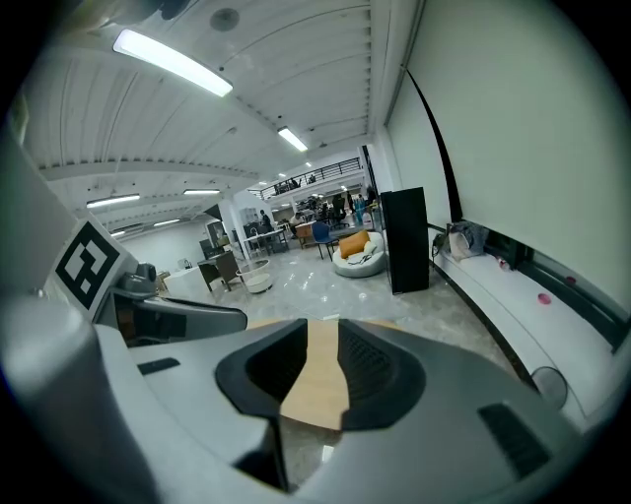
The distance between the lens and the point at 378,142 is 2.92 m.
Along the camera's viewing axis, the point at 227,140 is 2.17 m out.
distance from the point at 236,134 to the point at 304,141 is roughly 1.72 m
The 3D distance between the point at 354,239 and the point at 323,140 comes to 2.96 m.
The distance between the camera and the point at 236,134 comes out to 2.11 m.
